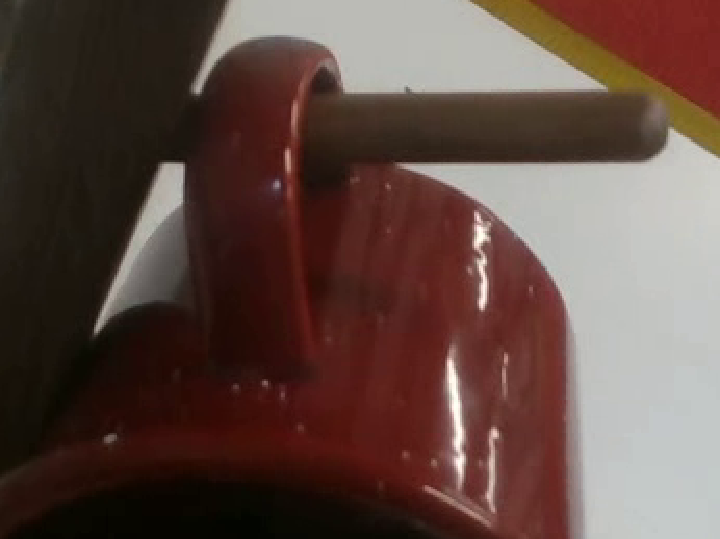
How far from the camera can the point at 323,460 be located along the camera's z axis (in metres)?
0.147

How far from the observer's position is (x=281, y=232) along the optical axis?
156mm

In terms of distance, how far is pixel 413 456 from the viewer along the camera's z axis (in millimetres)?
152

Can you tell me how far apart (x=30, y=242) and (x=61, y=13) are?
0.034 meters

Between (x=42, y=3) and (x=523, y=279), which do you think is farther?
(x=523, y=279)

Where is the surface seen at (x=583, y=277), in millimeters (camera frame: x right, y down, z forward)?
(78, 3, 443)

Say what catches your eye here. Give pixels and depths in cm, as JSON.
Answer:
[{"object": "red mug", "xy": [329, 394], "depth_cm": 15.8}]

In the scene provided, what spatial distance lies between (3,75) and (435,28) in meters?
0.384

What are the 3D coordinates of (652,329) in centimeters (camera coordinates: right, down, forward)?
(10.0, 2.1, 43.8)

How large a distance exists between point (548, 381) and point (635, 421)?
0.216 metres

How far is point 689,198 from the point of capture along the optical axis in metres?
0.513

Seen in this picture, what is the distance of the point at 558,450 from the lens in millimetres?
182

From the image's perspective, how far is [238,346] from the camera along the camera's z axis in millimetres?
160

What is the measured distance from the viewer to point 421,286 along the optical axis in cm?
18.2

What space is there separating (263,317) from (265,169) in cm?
1.9

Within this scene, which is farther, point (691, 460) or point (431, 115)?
point (691, 460)

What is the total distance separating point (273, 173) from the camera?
156mm

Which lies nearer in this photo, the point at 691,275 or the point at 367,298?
the point at 367,298
